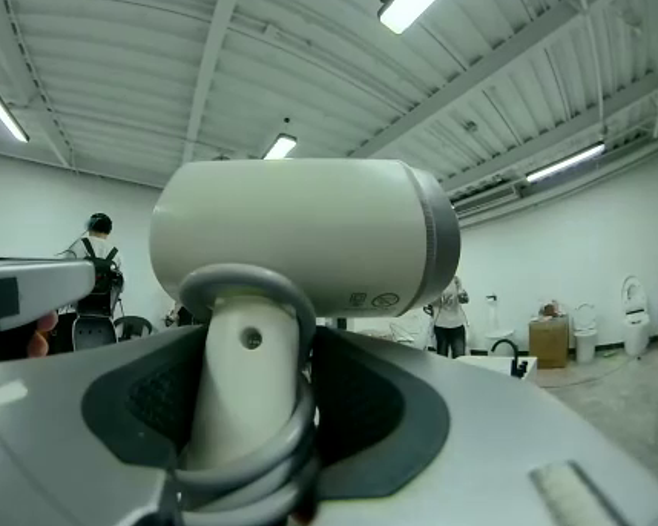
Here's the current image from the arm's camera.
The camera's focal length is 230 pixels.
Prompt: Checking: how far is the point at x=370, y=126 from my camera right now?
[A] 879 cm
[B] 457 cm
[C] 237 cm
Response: C

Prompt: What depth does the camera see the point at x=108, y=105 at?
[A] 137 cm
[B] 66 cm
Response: A

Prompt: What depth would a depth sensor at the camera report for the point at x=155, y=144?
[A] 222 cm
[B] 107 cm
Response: A

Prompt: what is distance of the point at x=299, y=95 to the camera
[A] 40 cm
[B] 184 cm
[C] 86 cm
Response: B

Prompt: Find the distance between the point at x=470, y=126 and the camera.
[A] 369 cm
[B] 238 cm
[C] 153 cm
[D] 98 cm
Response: B

